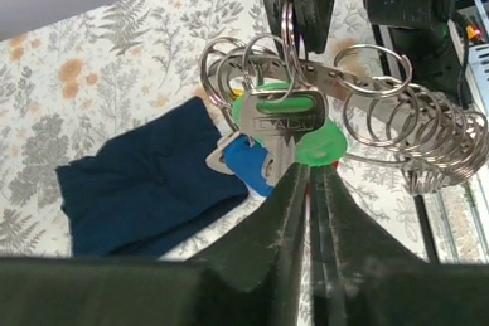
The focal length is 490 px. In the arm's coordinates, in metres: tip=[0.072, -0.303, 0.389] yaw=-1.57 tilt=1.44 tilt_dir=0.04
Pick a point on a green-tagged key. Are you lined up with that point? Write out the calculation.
Green-tagged key: pixel (323, 145)
Where the gripper would land if lowered vertically: (304, 174)
Offset right in the image ≈ 0.005 m
Offset up in the image ≈ 0.010 m
Image right, in the arm's axes = (cos(yaw), sin(yaw)) = (cos(-1.57), sin(-1.57)) = (0.001, -1.000)
Image up, in the arm's axes = (-sin(yaw), cos(yaw)) = (1.000, 0.001)
Move = offset right * image right + offset up * image up = 0.005 * (0.001, -1.000) + 0.010 * (1.000, 0.001) = (0.010, -0.005) m
New position = tip + move = (0.072, -0.303) + (0.010, -0.005) = (0.082, -0.308) m
Length of the move = sqrt(0.010^2 + (-0.005)^2) = 0.011 m
Lined up (within 0.02 m)? 0.011 < 0.02, so yes
